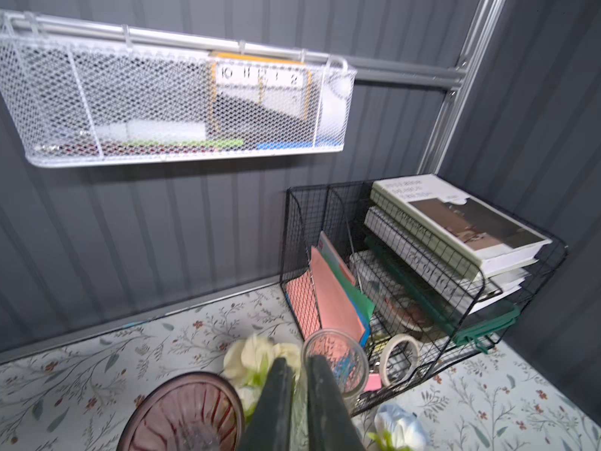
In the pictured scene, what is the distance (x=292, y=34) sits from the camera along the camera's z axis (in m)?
0.397

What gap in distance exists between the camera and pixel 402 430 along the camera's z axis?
0.351m

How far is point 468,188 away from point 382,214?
0.800ft

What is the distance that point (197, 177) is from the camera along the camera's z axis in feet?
1.492

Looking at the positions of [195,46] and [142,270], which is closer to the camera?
[195,46]

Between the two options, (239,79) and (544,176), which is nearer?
(239,79)

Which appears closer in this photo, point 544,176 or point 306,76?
point 306,76

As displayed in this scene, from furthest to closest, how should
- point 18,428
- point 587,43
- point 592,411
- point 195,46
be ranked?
point 592,411 > point 587,43 > point 18,428 > point 195,46

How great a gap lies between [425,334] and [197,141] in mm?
491

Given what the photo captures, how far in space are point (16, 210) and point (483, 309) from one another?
2.531ft

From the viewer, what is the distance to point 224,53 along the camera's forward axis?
1.091ft

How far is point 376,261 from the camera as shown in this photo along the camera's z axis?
65.8 centimetres

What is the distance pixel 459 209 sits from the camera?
0.495 m

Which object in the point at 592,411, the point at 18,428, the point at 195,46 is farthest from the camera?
the point at 592,411

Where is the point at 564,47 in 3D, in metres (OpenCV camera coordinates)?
(0.456, -0.289, 0.445)

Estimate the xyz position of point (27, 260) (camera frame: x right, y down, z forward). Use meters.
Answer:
(-0.448, 0.054, 0.403)

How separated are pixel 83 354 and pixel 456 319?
0.658 m

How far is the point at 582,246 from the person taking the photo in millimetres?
460

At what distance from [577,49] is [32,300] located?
1022 mm

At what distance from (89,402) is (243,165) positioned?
0.443 meters

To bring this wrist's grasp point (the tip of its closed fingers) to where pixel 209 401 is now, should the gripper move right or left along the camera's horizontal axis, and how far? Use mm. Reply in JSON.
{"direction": "left", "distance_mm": 86}

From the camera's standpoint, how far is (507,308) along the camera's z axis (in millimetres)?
475

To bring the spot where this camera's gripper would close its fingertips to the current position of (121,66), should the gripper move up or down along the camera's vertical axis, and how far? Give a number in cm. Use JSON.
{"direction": "up", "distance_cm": 20.9}

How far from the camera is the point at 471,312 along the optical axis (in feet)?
1.459

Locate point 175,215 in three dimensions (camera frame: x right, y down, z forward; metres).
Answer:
(-0.237, -0.018, 0.473)

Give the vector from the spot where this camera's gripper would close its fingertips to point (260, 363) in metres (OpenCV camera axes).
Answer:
(-0.060, 0.148, 0.293)

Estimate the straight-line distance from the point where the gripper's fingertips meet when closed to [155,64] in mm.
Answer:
328
